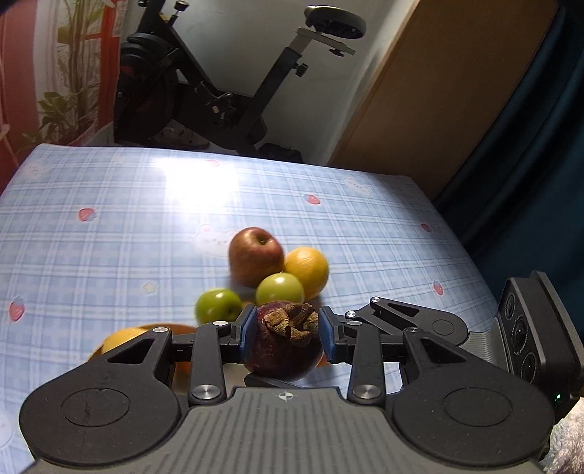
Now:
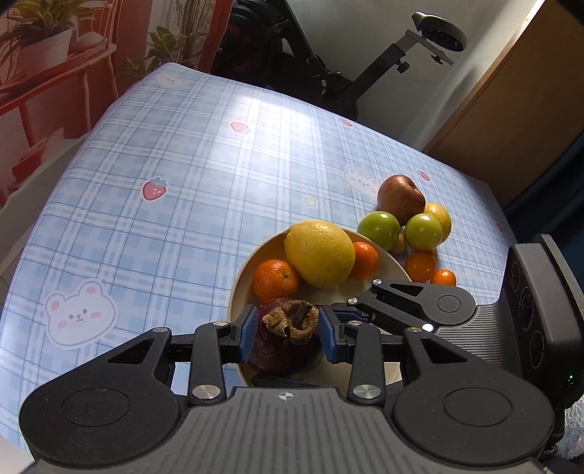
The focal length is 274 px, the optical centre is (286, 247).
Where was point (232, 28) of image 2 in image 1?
[127, 69]
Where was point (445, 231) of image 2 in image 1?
[317, 282]
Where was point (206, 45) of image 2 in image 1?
[101, 95]
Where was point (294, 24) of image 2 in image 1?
[184, 51]
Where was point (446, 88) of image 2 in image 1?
[355, 80]
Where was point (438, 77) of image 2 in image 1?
[348, 69]
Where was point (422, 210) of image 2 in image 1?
[279, 267]
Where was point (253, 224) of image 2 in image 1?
[93, 330]
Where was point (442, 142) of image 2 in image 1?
[347, 144]
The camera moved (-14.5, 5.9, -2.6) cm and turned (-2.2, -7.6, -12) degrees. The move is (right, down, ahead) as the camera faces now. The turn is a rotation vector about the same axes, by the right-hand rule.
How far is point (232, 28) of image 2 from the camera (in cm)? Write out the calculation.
Match in image 1: (127, 69)
Lens distortion: too large to triangulate
Depth ≈ 85.3 cm
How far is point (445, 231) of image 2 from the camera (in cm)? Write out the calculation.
Match in image 1: (317, 282)
Lens distortion: too large to triangulate
Depth ≈ 31.8 cm
